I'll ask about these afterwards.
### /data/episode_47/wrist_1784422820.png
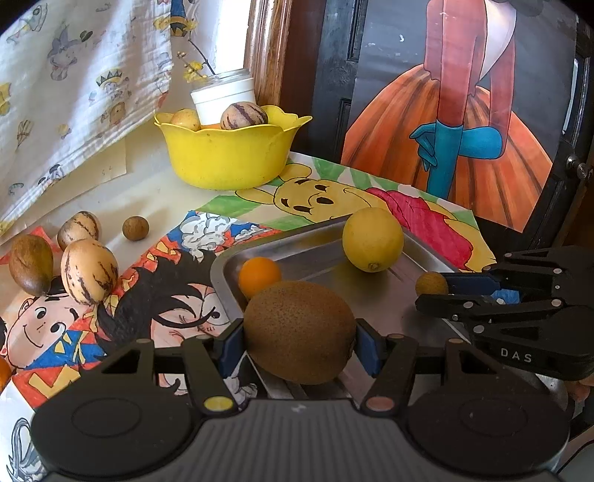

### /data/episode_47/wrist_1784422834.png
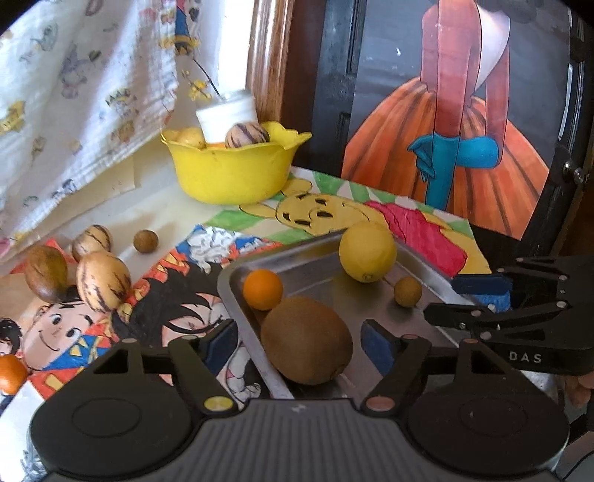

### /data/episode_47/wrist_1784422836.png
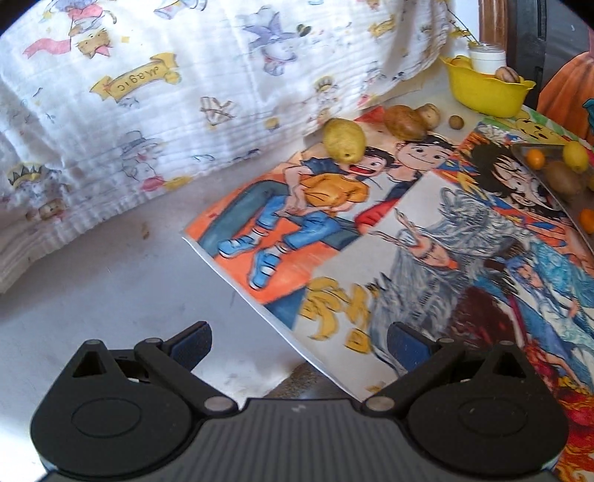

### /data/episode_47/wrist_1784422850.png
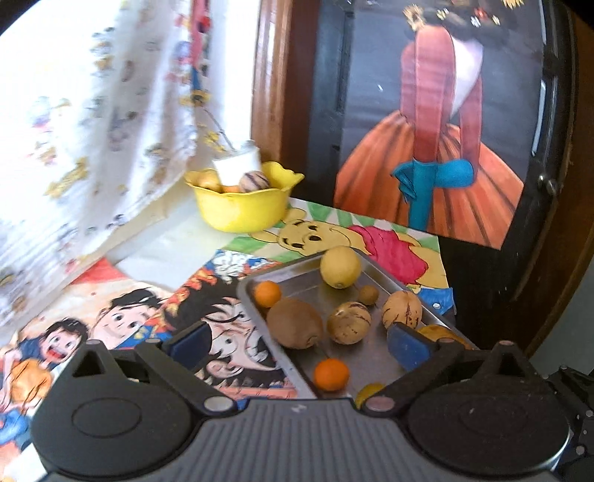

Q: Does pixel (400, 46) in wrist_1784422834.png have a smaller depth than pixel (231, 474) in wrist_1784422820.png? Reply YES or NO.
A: NO
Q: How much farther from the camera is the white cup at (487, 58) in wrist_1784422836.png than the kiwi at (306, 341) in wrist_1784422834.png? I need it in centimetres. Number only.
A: 17.0
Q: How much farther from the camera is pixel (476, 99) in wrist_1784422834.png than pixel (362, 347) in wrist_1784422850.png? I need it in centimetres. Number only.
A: 20.1
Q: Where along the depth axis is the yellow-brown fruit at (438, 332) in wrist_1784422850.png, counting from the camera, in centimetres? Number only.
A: 25.0
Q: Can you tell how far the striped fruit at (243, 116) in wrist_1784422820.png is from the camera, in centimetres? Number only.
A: 26.5
